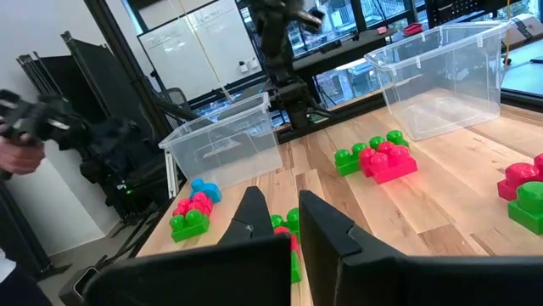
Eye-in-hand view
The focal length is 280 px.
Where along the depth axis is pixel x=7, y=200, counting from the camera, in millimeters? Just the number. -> 2430
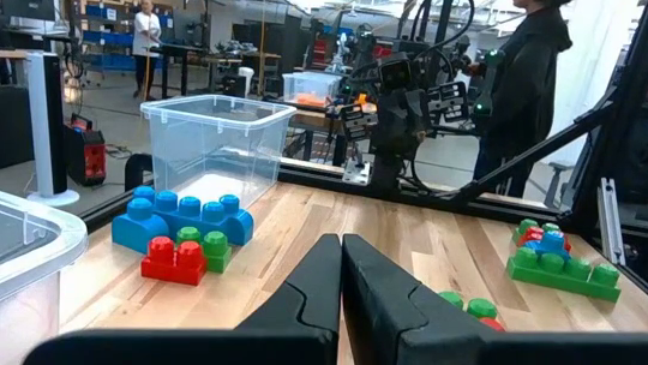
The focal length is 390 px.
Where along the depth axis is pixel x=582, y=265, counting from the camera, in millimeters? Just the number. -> 517
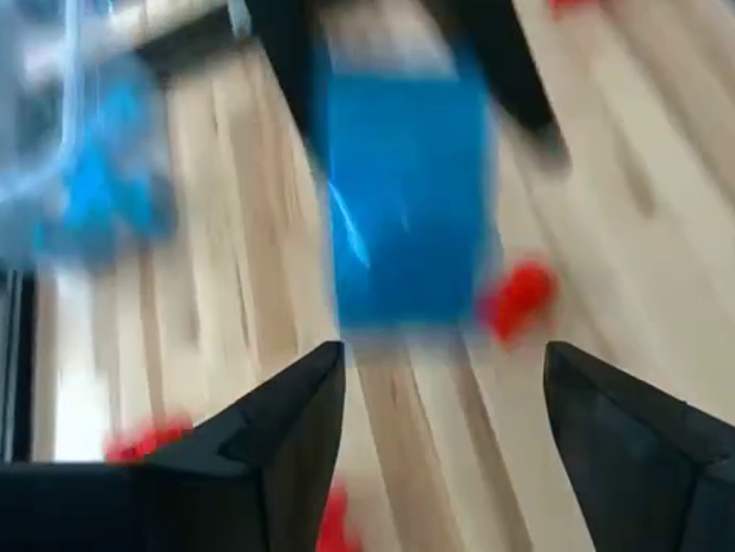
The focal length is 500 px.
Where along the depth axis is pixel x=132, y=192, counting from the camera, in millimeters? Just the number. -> 483
